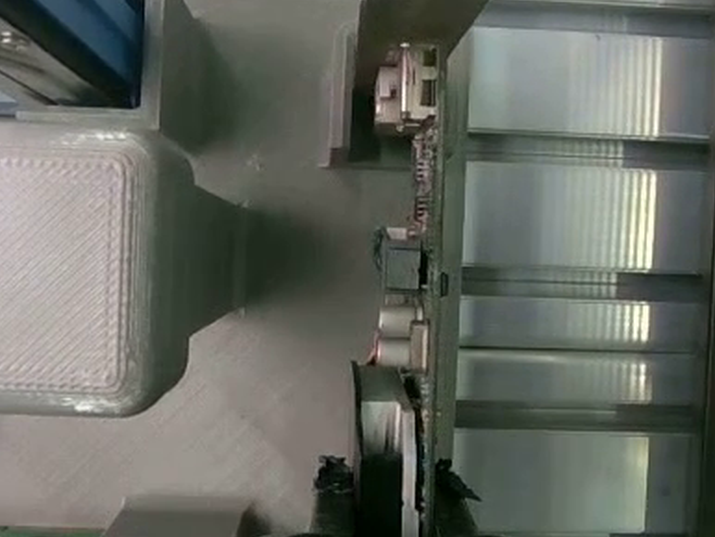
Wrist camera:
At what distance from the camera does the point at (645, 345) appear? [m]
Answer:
0.219 m
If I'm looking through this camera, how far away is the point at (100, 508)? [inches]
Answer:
8.2 in
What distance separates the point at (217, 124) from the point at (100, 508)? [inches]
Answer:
4.5 in
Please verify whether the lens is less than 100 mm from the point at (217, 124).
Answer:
No
